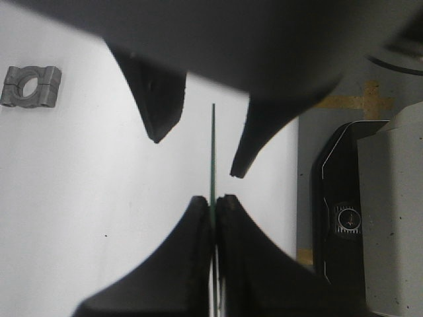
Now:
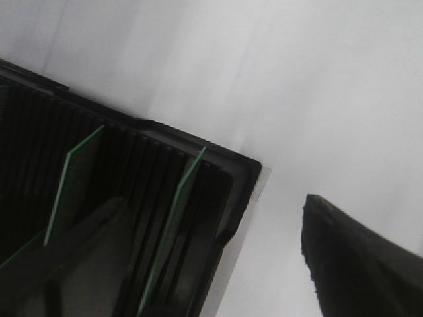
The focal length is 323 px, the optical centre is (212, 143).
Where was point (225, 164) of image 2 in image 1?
out of view
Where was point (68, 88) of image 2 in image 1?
out of view
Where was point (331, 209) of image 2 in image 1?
on the gripper
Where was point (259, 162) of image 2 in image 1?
out of view
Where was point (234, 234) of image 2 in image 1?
out of view
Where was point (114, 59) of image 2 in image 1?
out of view
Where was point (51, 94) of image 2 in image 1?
out of view
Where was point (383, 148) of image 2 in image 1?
out of view
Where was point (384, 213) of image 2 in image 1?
out of view
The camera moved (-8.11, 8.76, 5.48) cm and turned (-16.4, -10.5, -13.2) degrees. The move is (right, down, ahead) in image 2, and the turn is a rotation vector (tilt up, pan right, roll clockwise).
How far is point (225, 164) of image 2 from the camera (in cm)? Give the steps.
In image 1: out of view, so can't triangulate
Depth ≈ 20.8 cm
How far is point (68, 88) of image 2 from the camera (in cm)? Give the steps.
In image 1: out of view, so can't triangulate
Depth ≈ 27.9 cm
